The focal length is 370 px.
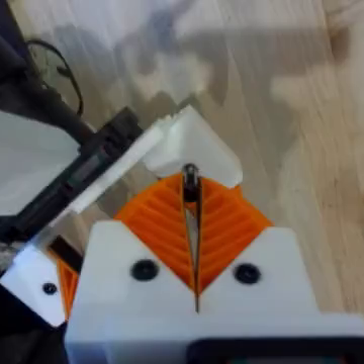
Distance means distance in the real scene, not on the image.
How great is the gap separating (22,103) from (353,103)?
1.002 ft

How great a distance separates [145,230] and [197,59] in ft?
0.824

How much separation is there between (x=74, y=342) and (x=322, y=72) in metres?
0.337

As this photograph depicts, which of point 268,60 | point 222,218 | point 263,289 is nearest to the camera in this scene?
point 263,289

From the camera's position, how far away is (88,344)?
111 millimetres

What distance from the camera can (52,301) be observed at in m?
0.261

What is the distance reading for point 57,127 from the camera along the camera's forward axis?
0.706ft

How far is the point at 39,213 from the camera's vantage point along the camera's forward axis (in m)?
0.222

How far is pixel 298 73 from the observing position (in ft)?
1.185

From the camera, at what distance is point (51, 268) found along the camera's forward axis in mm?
253

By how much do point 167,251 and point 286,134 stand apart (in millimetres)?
268

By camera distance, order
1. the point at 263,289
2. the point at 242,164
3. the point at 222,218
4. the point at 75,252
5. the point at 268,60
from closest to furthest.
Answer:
the point at 263,289 < the point at 222,218 < the point at 75,252 < the point at 268,60 < the point at 242,164

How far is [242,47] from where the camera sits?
0.359 metres

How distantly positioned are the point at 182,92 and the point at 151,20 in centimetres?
7.5

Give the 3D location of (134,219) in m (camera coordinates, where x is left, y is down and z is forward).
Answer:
(0.022, 0.017, 0.168)

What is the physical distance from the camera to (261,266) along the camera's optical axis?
14.3cm

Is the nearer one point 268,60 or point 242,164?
point 268,60

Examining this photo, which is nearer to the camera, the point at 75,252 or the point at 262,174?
the point at 75,252

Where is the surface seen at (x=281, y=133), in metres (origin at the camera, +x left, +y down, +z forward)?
(-0.104, -0.051, 0.383)

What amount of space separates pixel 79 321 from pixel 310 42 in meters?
0.331

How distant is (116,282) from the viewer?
0.435ft

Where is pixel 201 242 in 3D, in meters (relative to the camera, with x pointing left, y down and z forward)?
(-0.009, 0.027, 0.163)

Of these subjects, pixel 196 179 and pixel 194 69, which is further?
pixel 194 69
